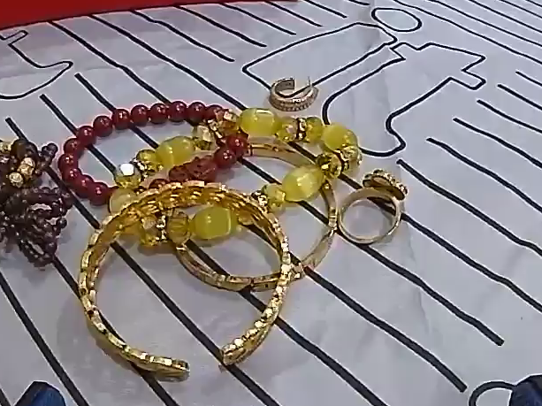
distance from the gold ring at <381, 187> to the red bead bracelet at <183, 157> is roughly 6.6 cm
